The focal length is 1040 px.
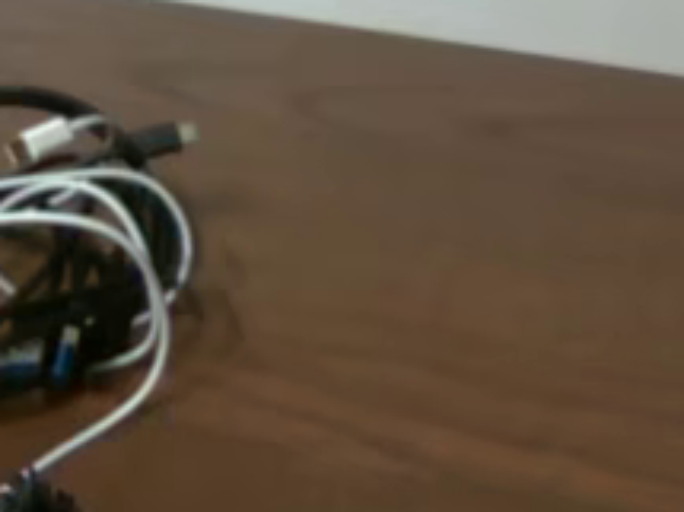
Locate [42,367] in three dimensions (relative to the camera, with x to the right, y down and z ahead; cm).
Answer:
(-9.6, 3.6, 37.8)

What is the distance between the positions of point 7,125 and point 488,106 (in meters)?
0.242

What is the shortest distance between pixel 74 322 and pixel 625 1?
36.0 cm

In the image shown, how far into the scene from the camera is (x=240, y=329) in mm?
408

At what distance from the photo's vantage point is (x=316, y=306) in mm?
417

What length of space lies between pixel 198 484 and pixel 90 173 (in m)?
0.117

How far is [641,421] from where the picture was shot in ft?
1.148

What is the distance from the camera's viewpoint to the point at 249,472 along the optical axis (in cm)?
34.7

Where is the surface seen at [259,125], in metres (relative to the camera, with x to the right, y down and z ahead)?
(-0.039, -0.067, 0.547)

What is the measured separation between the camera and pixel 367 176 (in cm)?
50.2

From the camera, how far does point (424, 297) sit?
1.373 feet

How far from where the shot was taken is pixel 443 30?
0.632 m

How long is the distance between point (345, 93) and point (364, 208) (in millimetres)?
121

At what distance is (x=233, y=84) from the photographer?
592mm

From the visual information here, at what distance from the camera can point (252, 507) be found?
33.5 centimetres

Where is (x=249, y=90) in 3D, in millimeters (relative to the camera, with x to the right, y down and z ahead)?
(-47, -91, 584)

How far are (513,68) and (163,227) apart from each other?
0.918ft
